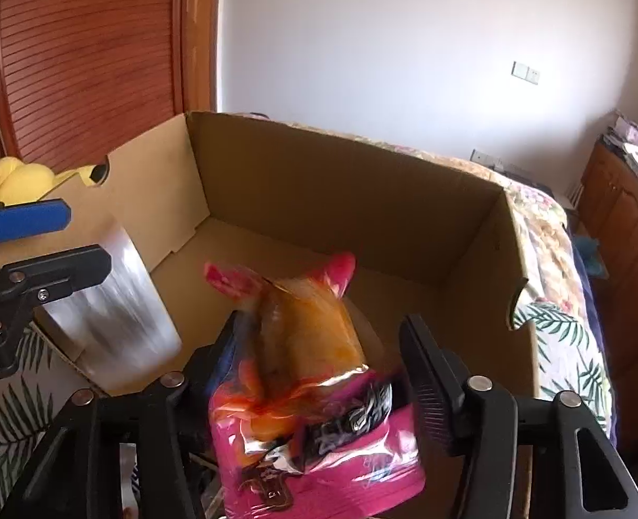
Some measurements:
A string stretched from the spot at pixel [523, 54] to the spot at pixel [419, 262] would measure 68.6 inches.
The spot at pixel [444, 88] and the spot at pixel [337, 451] are 74.4 inches apart.
The depth of the spot at pixel [419, 262] is 11.3 inches.
Along the viewing axis, the spot at pixel [453, 130] lies beyond the spot at pixel [117, 258] by 59.7 inches.
Measured from the camera, the spot at pixel [337, 451] is 3.2 inches away.
The real-world distance between the spot at pixel [453, 130] and the spot at pixel [117, 258] is approximately 75.3 inches.
As for the spot at pixel [523, 54] and the spot at pixel [447, 333], the farther away is the spot at pixel [523, 54].
